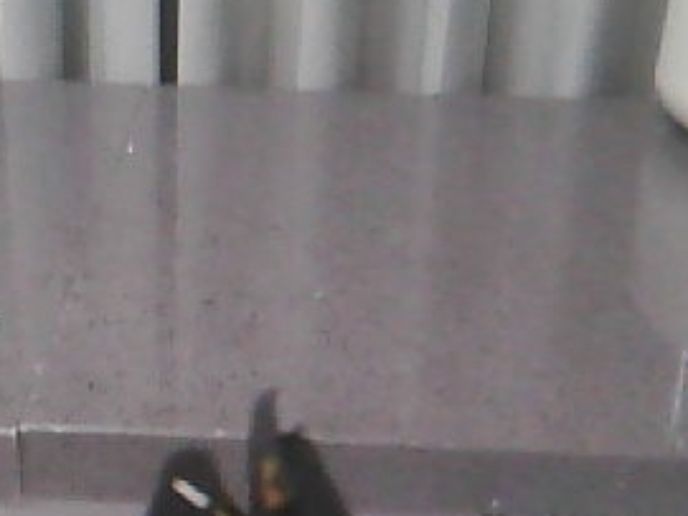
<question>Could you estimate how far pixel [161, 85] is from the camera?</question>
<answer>121.2 centimetres.</answer>
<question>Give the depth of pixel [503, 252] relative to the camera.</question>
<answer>83.8 centimetres.</answer>
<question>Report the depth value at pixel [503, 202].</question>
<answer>93.2 centimetres.</answer>
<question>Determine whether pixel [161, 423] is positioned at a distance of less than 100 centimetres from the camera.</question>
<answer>Yes.</answer>
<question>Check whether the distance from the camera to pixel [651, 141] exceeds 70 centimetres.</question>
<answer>Yes.</answer>
